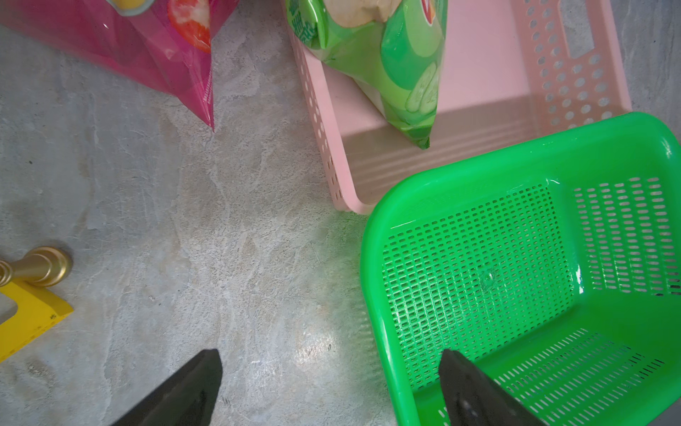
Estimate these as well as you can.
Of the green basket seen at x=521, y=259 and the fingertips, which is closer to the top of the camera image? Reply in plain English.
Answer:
The green basket seen at x=521, y=259 is nearer the top of the camera image than the fingertips.
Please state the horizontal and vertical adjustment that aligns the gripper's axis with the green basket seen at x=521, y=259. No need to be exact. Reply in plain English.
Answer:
The alignment correction needed for the green basket seen at x=521, y=259 in gripper coordinates is 24 centimetres to the right and 9 centimetres down.
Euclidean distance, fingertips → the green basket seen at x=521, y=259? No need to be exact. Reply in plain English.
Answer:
The distance from the fingertips to the green basket seen at x=521, y=259 is 32 centimetres.
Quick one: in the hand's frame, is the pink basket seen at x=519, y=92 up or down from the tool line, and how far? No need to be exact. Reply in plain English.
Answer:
Seen from the wrist camera, the pink basket seen at x=519, y=92 sits off the gripper axis vertically, at 9 centimetres up.
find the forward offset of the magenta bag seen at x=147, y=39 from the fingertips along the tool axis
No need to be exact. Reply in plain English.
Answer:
The forward distance from the fingertips along the gripper's pointing direction to the magenta bag seen at x=147, y=39 is 11 centimetres.
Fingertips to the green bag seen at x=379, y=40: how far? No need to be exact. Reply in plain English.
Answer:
The green bag seen at x=379, y=40 lies roughly 16 centimetres from the fingertips.
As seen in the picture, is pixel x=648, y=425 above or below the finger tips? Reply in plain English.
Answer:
In the picture, pixel x=648, y=425 is below the finger tips.
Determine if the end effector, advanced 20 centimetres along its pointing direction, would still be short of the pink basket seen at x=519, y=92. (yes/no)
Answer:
yes
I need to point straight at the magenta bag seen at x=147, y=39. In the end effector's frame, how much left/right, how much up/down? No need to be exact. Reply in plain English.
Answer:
Aligning the claw with the magenta bag seen at x=147, y=39 in the gripper's frame takes 11 centimetres to the left and 11 centimetres up.
